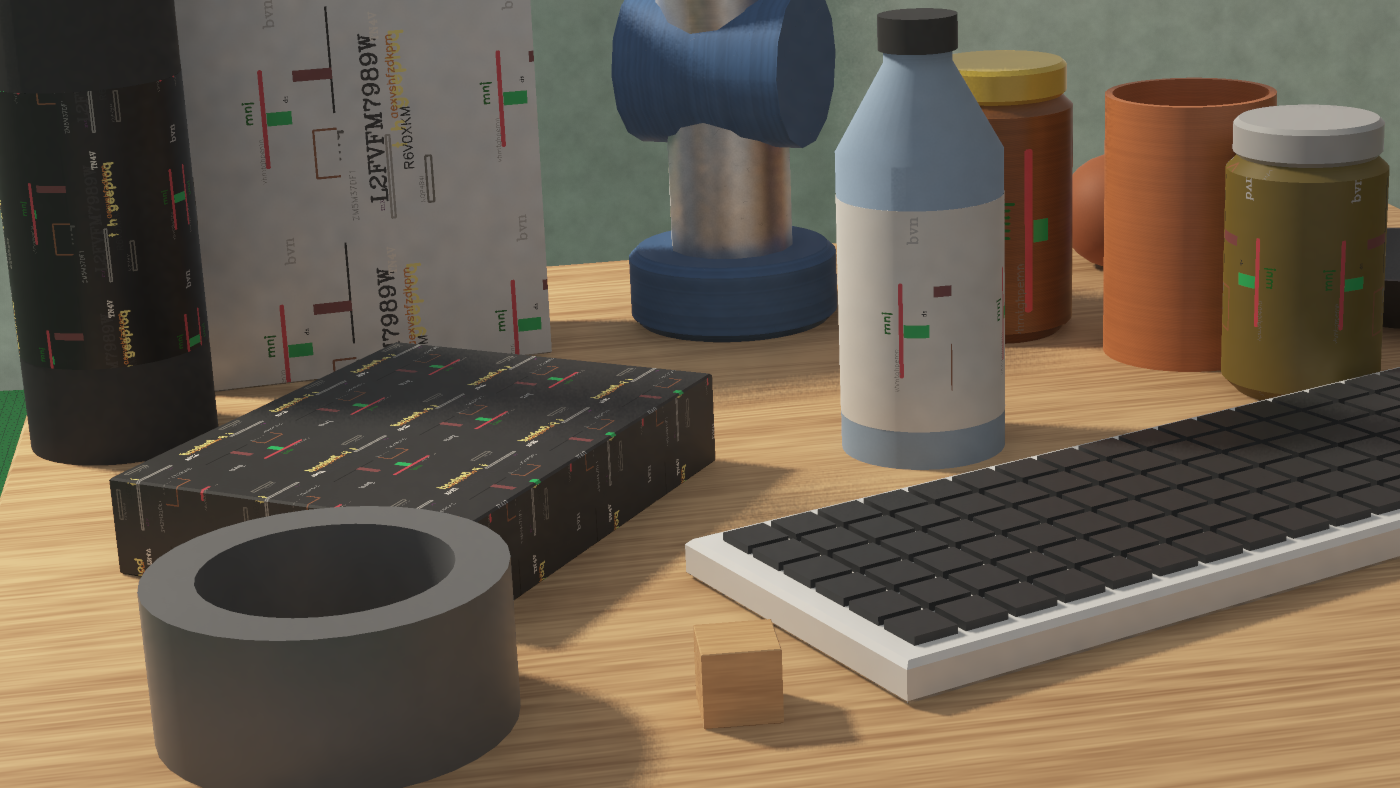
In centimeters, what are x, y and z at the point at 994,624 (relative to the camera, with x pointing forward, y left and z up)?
(73.1, -9.0, -7.0)

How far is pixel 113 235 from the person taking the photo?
936 millimetres

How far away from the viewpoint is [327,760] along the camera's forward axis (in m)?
0.66

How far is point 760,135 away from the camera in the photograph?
1.08m

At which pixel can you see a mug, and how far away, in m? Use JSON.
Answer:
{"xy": [1168, 217], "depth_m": 1.006}

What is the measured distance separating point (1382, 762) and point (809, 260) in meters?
0.49

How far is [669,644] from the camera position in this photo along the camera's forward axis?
2.502 ft

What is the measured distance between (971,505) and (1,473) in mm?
3315

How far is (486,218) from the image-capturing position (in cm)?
106.5

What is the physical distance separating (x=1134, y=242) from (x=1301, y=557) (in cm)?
26.6

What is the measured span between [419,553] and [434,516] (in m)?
0.01

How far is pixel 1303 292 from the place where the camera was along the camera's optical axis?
95.3cm

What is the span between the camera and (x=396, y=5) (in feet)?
3.38

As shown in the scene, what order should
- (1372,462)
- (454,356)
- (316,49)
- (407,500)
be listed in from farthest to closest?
(316,49), (454,356), (1372,462), (407,500)

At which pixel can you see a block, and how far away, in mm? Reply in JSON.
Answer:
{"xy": [738, 674], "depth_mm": 697}

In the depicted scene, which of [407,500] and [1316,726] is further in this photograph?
[407,500]

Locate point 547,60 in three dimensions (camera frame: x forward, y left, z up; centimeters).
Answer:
(422.7, 26.8, 58.6)

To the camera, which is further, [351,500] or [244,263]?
[244,263]

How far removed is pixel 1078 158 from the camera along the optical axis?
14.153 ft
